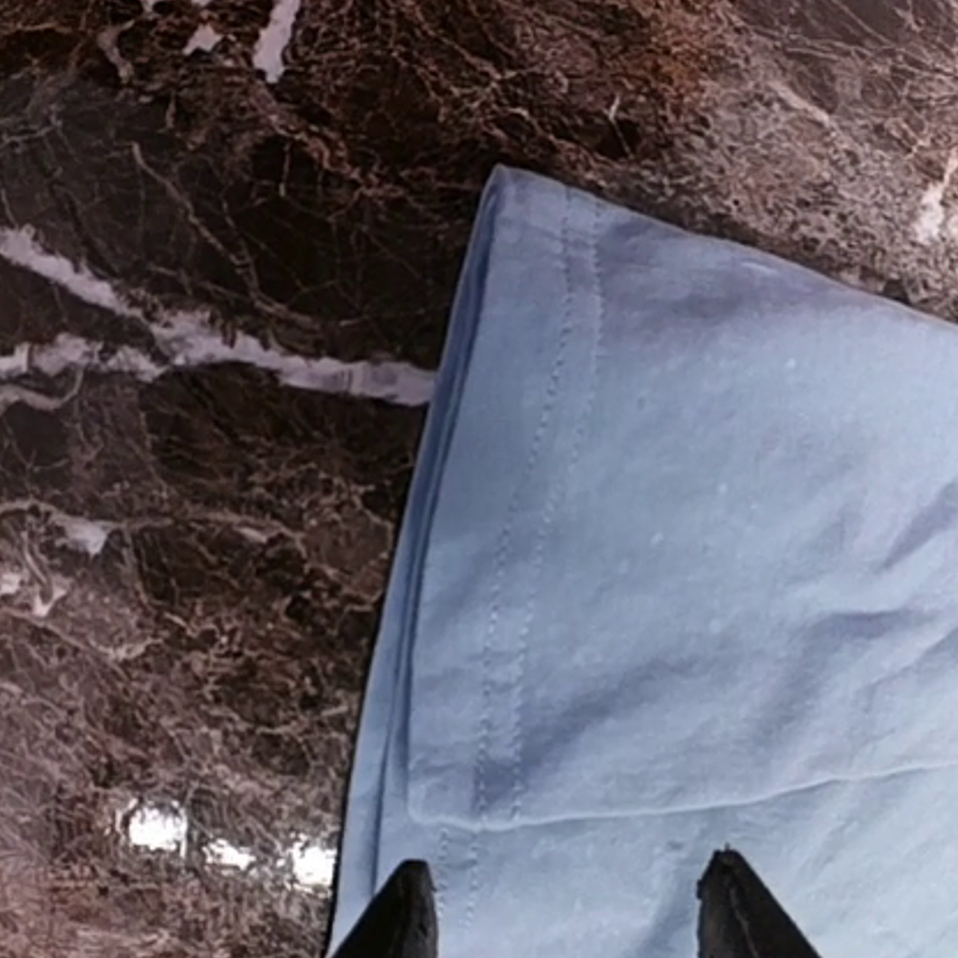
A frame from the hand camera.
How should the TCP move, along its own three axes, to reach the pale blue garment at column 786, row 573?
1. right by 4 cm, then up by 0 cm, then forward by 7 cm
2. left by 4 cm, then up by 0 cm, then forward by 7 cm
1
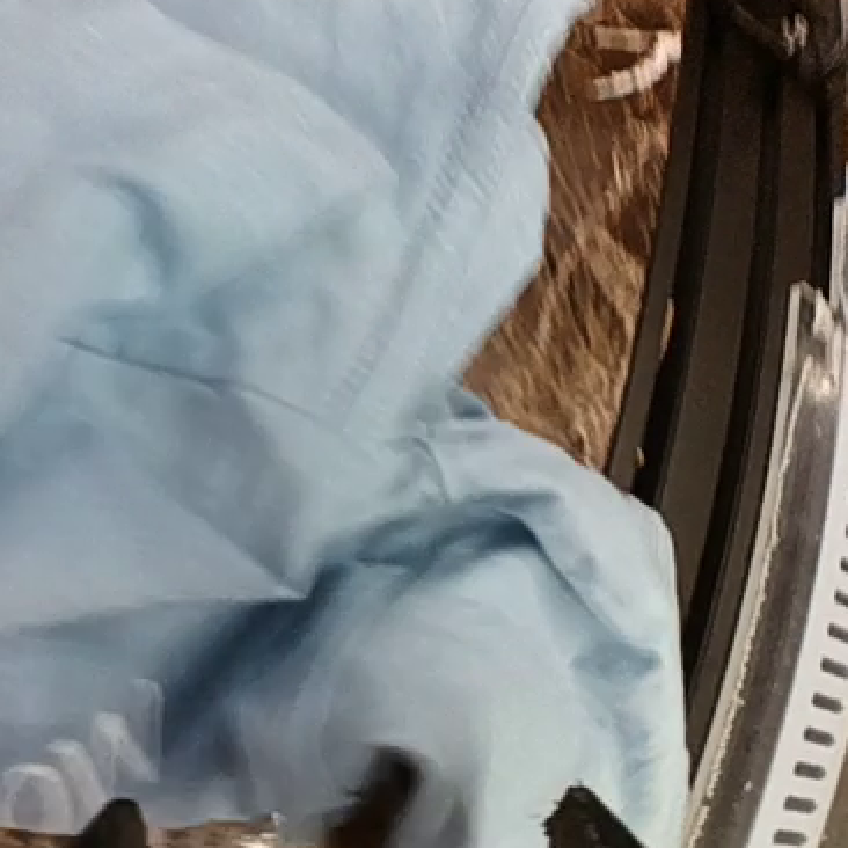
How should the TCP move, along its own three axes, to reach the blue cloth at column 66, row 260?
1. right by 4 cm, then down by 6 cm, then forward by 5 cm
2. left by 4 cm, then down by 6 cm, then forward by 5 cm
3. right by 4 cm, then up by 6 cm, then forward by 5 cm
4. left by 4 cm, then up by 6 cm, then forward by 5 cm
4
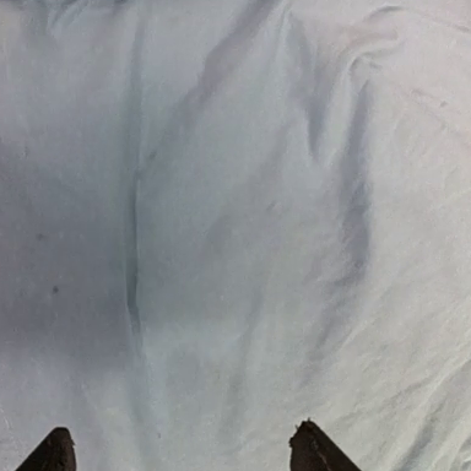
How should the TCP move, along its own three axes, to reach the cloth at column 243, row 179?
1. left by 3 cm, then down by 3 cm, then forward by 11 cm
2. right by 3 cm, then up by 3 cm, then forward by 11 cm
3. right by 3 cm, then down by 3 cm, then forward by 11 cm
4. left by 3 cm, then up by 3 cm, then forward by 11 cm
2
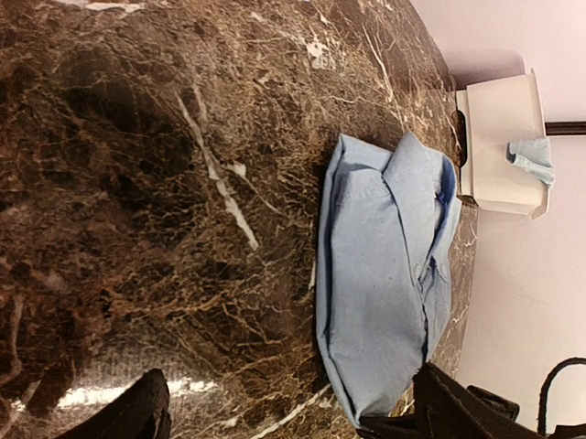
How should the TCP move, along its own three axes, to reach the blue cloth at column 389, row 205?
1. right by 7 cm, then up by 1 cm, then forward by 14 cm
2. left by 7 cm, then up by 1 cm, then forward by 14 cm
1
